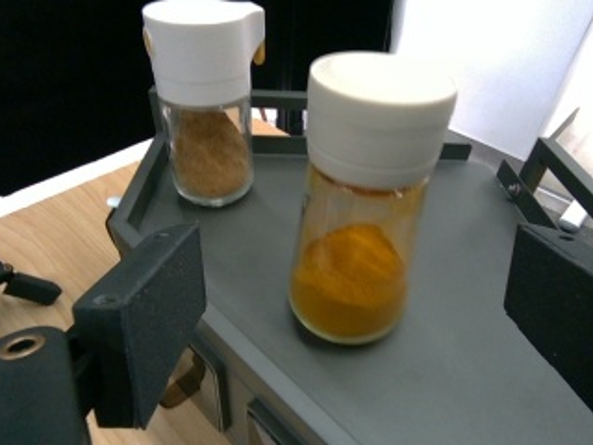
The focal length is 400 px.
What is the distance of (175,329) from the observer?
0.274ft

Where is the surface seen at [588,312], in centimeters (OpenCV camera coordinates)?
(5.4, 1.7, 7.1)

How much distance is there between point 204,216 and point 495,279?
7.93 inches

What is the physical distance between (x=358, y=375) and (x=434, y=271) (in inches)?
3.70

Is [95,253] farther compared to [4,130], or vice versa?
[4,130]

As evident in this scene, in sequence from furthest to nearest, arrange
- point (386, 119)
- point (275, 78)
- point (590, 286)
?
1. point (275, 78)
2. point (386, 119)
3. point (590, 286)

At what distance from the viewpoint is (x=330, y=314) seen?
0.655 feet

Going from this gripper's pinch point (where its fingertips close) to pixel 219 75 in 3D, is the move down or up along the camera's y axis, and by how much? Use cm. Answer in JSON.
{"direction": "up", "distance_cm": 9.0}

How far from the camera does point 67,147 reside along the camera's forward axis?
1.153 meters

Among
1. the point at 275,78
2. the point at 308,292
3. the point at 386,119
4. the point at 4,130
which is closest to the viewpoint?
the point at 386,119

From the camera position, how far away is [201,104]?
0.232m

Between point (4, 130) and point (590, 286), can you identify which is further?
point (4, 130)

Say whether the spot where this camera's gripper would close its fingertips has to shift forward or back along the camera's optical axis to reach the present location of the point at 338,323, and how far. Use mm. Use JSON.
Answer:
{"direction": "forward", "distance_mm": 90}

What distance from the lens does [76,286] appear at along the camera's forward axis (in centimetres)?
38.1

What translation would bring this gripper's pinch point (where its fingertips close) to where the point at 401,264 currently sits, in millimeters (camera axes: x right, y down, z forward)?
(36, 14, 83)

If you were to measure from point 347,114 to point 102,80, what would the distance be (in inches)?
45.83

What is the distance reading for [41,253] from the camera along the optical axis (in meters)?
0.412

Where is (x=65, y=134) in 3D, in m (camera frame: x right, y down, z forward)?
(-0.625, -0.239, 1.129)

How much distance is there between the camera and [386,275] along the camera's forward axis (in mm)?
191

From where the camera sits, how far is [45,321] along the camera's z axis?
35.2cm

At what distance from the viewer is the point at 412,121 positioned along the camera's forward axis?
14.6 centimetres

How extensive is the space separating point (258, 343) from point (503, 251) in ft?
0.607

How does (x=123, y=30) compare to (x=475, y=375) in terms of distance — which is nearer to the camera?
(x=475, y=375)

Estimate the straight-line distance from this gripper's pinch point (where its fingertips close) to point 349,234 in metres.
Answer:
0.069

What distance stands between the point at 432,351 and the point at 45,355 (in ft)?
0.643

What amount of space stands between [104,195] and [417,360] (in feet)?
1.364

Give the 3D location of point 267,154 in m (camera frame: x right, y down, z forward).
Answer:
(-0.024, -0.059, 0.354)
